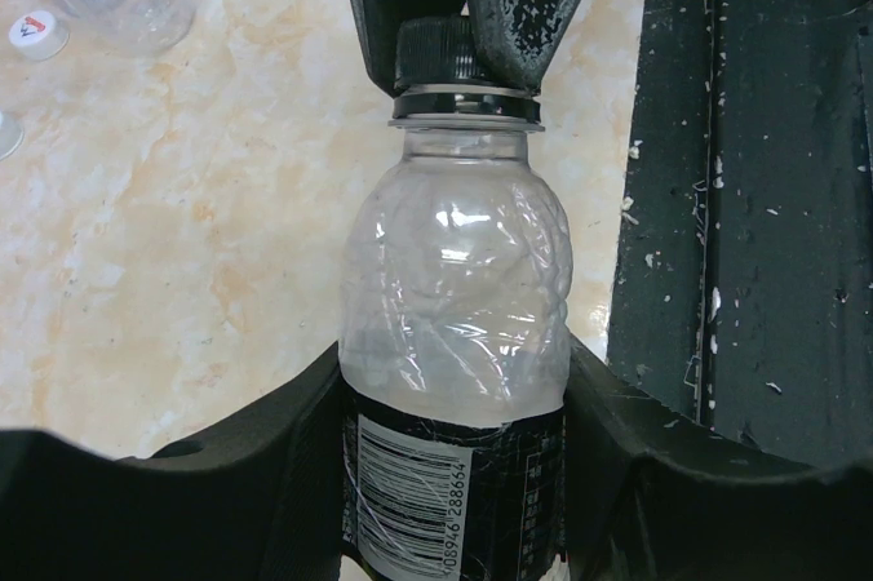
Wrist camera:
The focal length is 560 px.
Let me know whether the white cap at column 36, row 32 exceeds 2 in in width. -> no
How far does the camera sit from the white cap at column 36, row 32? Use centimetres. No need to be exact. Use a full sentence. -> The range from the camera to the white cap at column 36, row 32 is 35 cm.
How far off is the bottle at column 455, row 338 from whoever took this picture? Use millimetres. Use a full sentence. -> Relative to the camera, the bottle at column 455, row 338 sits at a depth of 100 mm.
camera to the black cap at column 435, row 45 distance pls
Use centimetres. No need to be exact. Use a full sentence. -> The black cap at column 435, row 45 appears at a camera distance of 11 cm.
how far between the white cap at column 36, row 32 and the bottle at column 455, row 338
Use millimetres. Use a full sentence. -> From the white cap at column 36, row 32 to the bottle at column 455, row 338 it is 399 mm.
